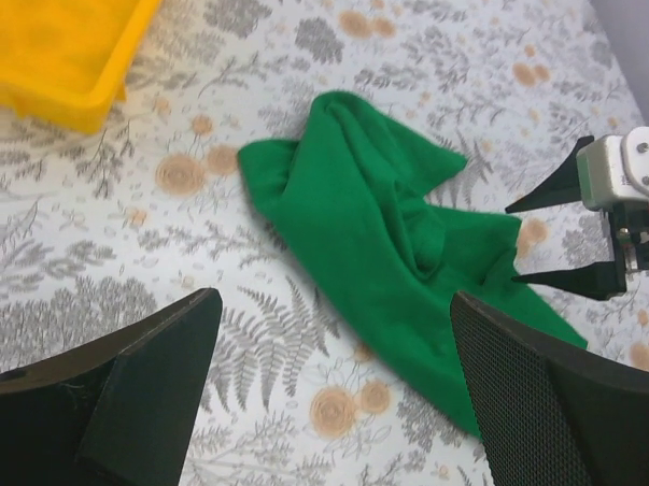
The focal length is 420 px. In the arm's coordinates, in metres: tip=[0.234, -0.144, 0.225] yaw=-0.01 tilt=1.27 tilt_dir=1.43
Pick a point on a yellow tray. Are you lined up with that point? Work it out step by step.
Yellow tray: pixel (70, 41)
Going straight down, the gripper lands at: (227, 360)
Error right in the picture: about -0.160 m
Error up in the picture: about 0.256 m
Picture right, in the arm's axes = (cos(yaw), sin(yaw)) = (cos(-0.01), sin(-0.01)) = (1.000, -0.010)
Picture up, in the arm's axes = (-sin(yaw), cos(yaw)) = (0.010, 1.000)
Move = error right * picture right + error up * picture up = -0.160 * (1.000, -0.010) + 0.256 * (0.010, 1.000) = (-0.157, 0.258) m
Target = tip + move = (0.234, -0.144) + (-0.157, 0.258) = (0.077, 0.114) m
Distance to move = sqrt((-0.157)^2 + 0.258^2) = 0.302 m
Lined up (within 0.02 m)? 0.302 >= 0.02, so no
